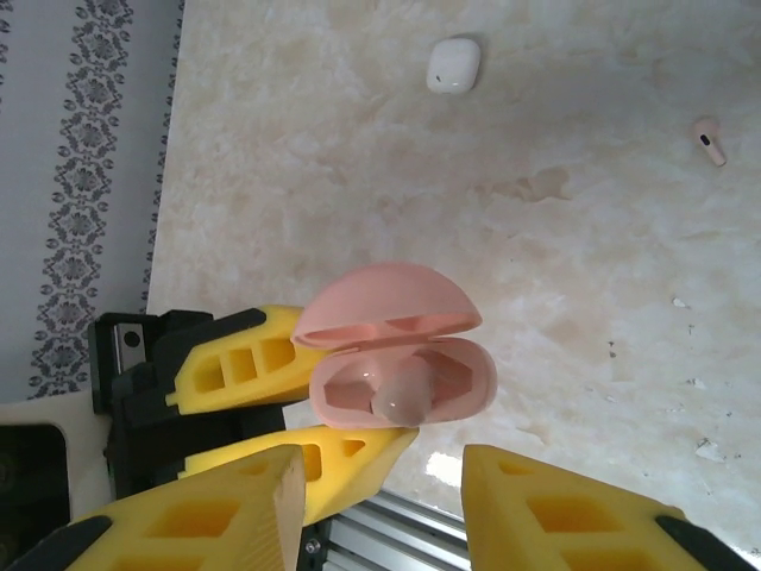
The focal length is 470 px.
For the fingers to point straight at the lid @ column 382, row 302, how much horizontal and vertical travel is needed?
Answer:
left: 0.0 centimeters; up: 2.2 centimeters
how far is the pale pink earbud @ column 706, row 127 off the gripper centerline, left or right?
Answer:
right: 21.5 centimeters
From the fingertips, how far forward (along the gripper axis) is the lid @ column 382, row 302?
Answer:
2.8 centimeters
Operator here: in the gripper camera, should I jog up or down to aim at the pale pink earbud @ column 706, row 127?
Answer:
up
How far forward of the tool tip is the pale pink earbud @ column 706, row 127, along the tool axis?
Answer:
25.1 centimeters
